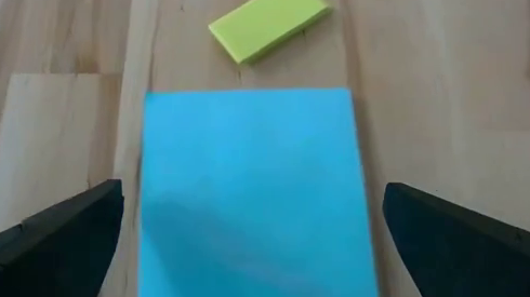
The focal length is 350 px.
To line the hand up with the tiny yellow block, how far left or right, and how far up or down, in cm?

Just 0.5 centimeters right and 5.4 centimeters up.

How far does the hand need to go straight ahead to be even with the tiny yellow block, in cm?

The tiny yellow block: 5.2 centimeters.

